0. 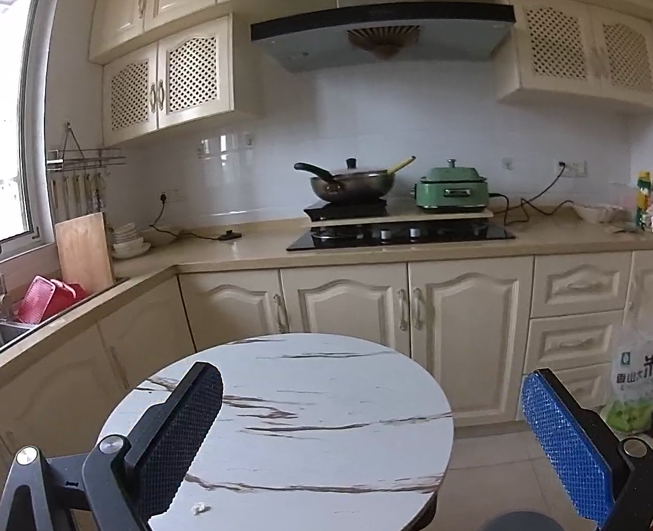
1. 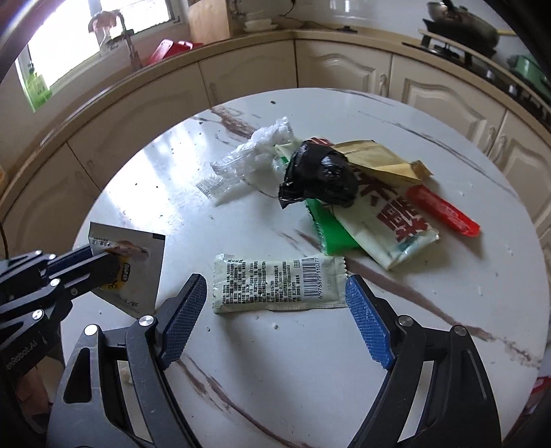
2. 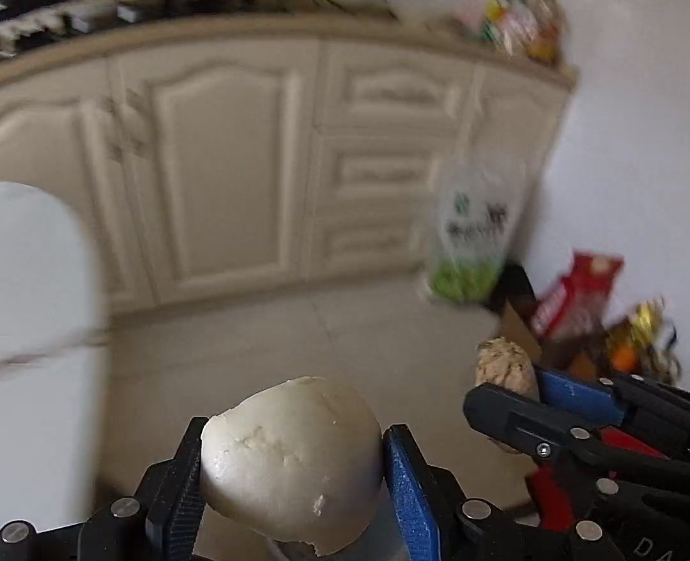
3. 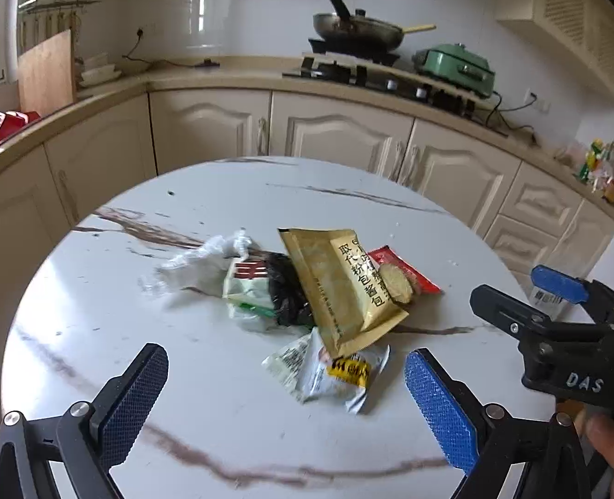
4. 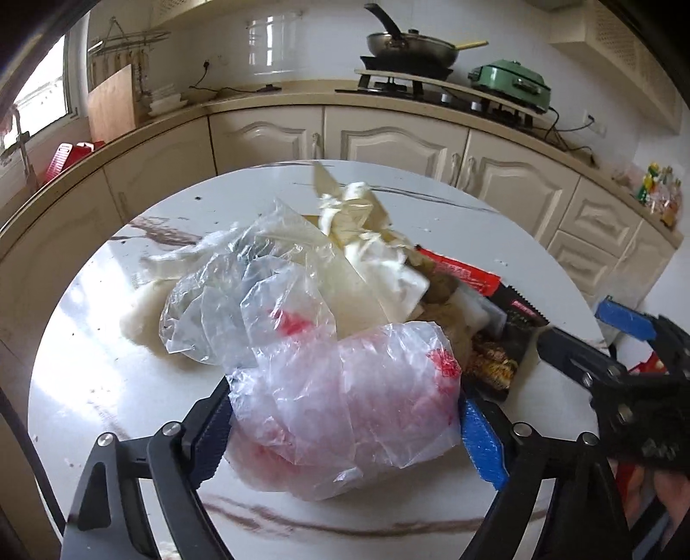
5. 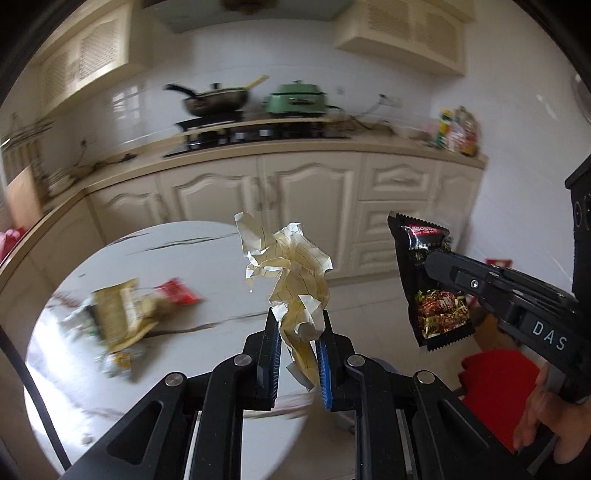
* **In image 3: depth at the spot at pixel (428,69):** 0.746 m
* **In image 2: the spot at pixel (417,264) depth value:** 1.271 m
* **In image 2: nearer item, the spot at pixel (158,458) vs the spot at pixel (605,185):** the spot at pixel (158,458)
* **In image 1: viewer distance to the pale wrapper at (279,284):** 0.118 m
